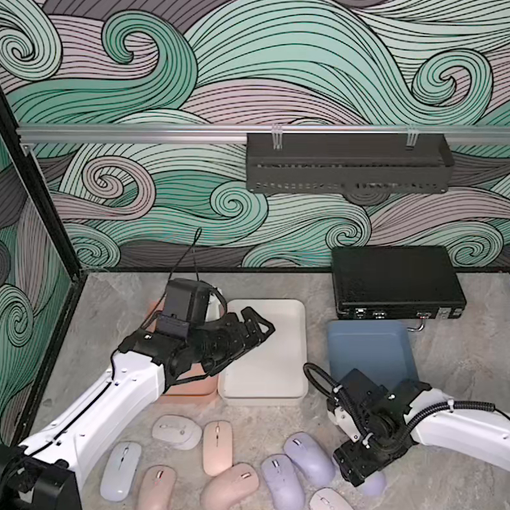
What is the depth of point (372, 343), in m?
1.100
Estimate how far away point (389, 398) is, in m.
0.656
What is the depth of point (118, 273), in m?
1.241
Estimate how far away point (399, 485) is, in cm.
87.2
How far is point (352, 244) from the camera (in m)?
1.233
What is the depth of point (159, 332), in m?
0.666
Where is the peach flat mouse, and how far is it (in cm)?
(217, 435), 91.9 cm
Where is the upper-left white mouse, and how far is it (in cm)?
(183, 432), 91.5 cm
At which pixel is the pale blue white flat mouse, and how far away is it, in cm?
(116, 482), 87.0 cm
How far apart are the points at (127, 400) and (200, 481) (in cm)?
41.3
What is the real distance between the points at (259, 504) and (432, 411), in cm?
41.6
